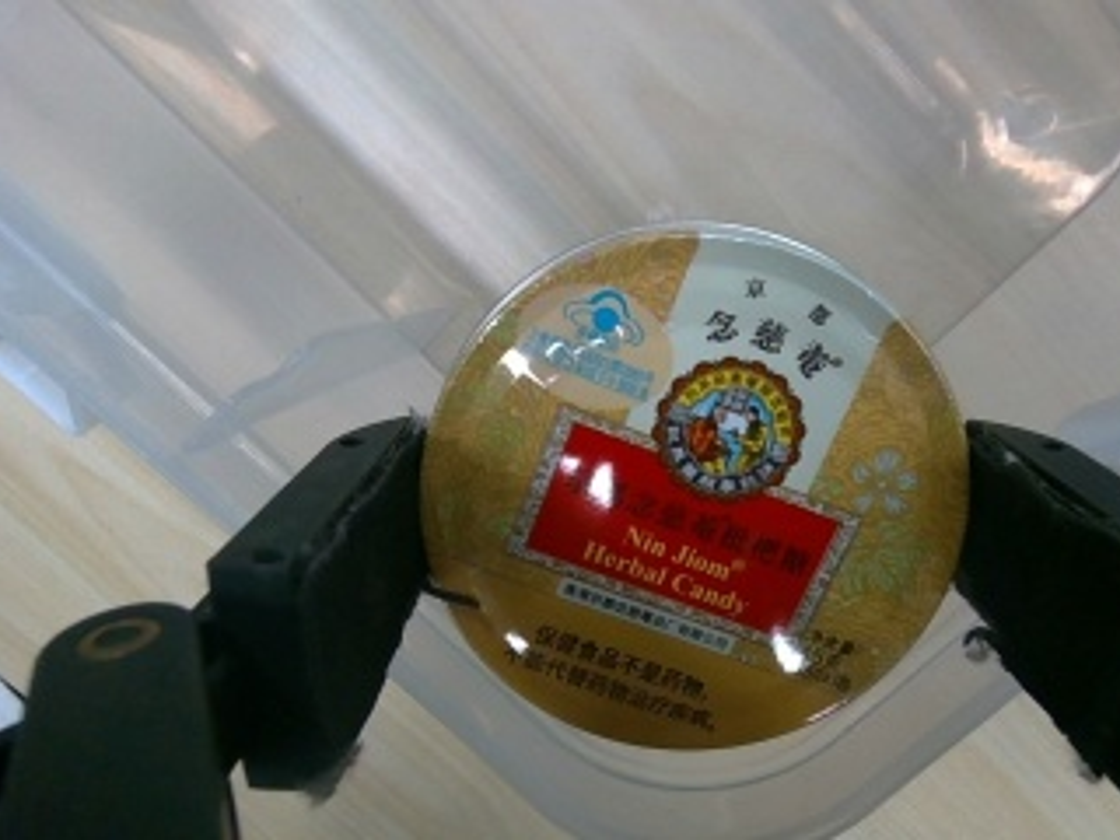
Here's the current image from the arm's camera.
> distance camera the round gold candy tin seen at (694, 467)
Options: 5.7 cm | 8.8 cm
8.8 cm
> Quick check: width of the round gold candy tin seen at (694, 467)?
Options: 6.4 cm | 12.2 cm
6.4 cm
